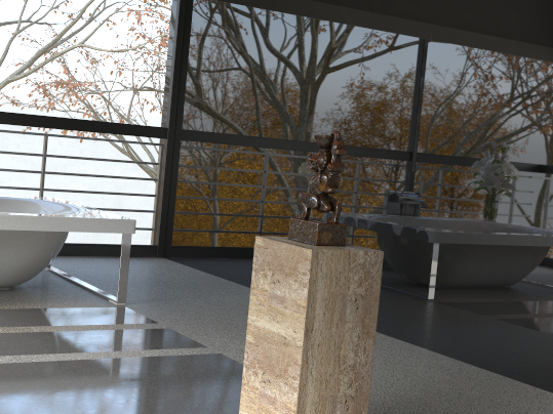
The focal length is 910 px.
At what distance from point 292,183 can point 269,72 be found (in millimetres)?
856

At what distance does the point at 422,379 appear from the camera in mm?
4238

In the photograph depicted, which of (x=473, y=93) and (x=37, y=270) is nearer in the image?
(x=473, y=93)

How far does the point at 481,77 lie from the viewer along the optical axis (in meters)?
4.67

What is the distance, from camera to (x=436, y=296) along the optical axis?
4882 millimetres

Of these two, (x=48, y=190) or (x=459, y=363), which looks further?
(x=48, y=190)

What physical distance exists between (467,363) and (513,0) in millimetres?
1828

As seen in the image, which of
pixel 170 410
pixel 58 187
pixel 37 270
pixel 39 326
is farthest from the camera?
pixel 58 187

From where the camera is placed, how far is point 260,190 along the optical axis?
6.36 m

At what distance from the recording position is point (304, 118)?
19.5 ft

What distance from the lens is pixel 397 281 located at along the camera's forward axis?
16.9ft

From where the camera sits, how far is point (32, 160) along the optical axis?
8.46m

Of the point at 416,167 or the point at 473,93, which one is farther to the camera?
the point at 416,167

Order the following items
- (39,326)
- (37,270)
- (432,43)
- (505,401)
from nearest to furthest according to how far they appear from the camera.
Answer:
(505,401) → (39,326) → (432,43) → (37,270)

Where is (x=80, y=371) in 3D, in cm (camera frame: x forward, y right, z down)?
(376, -81, 68)

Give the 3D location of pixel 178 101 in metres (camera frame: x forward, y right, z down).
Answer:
(7.46, -0.81, -0.87)

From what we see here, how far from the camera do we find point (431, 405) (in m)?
3.81

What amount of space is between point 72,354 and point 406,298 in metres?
1.93

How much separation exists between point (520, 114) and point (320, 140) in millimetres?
1807

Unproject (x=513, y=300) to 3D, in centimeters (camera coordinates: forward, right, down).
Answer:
(445, 114, 45)

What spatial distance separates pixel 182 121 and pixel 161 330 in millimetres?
2991

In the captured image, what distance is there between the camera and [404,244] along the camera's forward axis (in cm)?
510

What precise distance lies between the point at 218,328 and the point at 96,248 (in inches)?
102
